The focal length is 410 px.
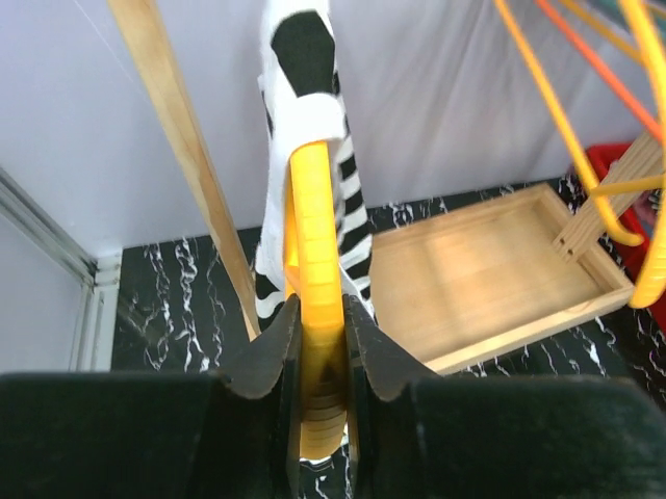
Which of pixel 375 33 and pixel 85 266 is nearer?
pixel 375 33

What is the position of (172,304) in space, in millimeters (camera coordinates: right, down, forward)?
(-266, 83, 662)

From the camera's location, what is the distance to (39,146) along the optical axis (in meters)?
0.519

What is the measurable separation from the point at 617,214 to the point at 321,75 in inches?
23.93

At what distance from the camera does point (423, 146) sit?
65.7 centimetres

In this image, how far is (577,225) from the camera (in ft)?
2.106

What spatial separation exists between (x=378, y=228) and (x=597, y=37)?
42.1cm

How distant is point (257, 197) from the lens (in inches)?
26.96

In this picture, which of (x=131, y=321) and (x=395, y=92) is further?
(x=131, y=321)

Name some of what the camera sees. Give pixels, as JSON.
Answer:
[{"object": "hanger", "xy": [315, 239]}]

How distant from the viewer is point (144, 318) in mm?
649

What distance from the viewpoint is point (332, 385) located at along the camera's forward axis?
0.114 metres

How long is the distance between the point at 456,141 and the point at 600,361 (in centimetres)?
40.3

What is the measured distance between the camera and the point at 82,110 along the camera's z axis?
0.491 meters

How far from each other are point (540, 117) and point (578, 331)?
0.346 meters

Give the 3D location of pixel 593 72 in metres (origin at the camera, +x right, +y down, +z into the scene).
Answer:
(0.385, -0.270, 0.596)

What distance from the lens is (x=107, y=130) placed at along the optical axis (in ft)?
1.711

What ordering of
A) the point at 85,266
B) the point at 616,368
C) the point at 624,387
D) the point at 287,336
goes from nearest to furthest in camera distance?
the point at 624,387 < the point at 287,336 < the point at 616,368 < the point at 85,266
